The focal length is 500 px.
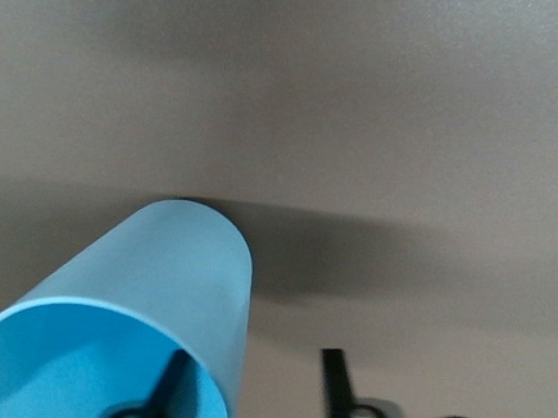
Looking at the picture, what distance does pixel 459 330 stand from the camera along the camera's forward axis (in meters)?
0.212

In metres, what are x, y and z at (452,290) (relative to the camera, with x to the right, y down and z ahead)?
(0.071, 0.033, 0.203)

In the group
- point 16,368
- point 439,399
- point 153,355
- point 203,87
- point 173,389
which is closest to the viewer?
point 173,389

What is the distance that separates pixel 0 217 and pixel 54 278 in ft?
0.323

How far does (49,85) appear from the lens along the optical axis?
0.618ft

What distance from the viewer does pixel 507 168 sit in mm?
177

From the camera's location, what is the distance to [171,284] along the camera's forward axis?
143mm

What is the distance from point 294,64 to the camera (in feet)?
0.563

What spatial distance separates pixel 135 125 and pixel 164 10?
45mm

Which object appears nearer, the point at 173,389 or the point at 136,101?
the point at 173,389

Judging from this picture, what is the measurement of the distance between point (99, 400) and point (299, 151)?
0.114 metres

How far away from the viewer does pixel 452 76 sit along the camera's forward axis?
166mm

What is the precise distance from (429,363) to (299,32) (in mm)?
153

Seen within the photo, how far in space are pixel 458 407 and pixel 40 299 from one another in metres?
0.191

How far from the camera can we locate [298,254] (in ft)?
0.678

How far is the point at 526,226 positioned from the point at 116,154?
0.162m

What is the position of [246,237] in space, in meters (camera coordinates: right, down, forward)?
(-0.013, 0.012, 0.206)

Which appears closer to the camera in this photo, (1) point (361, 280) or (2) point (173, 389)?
(2) point (173, 389)

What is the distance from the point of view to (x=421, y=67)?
166 mm

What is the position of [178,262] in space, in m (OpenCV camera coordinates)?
(-0.031, 0.016, 0.155)

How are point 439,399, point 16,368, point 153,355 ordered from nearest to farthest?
point 16,368
point 153,355
point 439,399

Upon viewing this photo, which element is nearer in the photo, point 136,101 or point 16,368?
point 16,368

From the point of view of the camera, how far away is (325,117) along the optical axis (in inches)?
7.03
